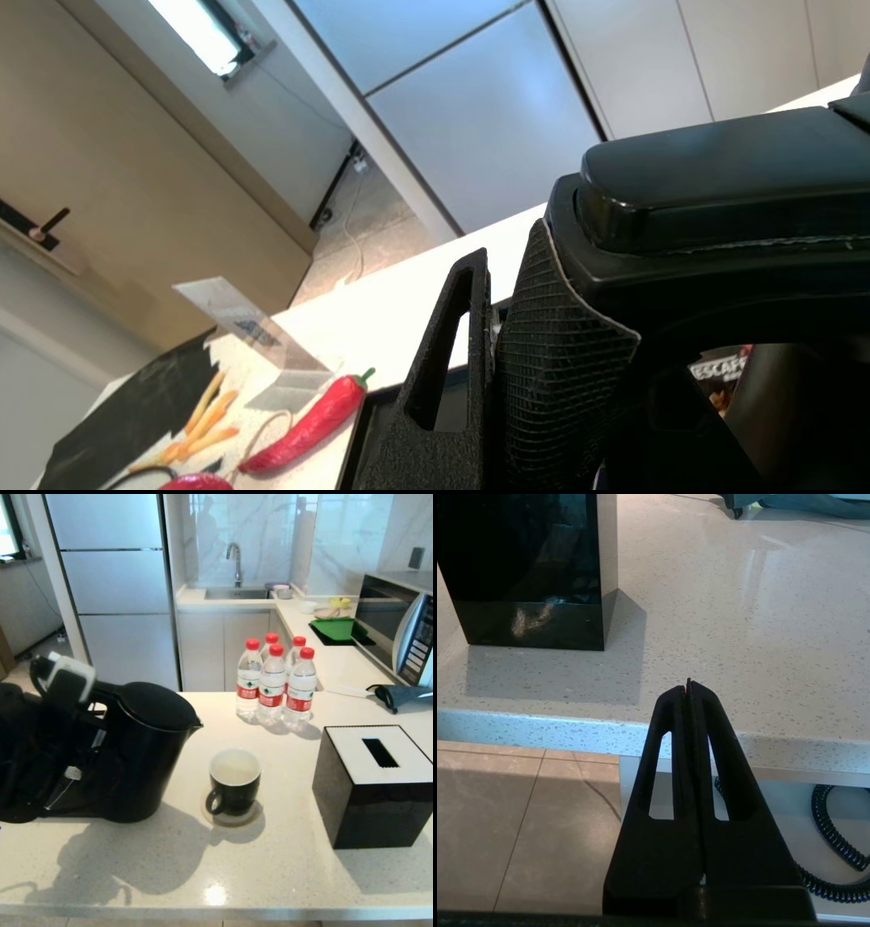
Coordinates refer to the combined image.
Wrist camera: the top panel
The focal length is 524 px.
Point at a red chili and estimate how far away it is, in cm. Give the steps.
Location: (307, 423)
Edges: (257, 474), (359, 384)
Size in the image = √((359 - 257)² + (474 - 384)²) = 136 px
True size ≈ 13.8 cm
Distance = focal length · true size / size in the image = 524 · 13.8 / 136 = 53.2 cm
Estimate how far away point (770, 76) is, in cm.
161.8
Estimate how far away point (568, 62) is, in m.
1.618
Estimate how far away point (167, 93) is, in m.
2.573
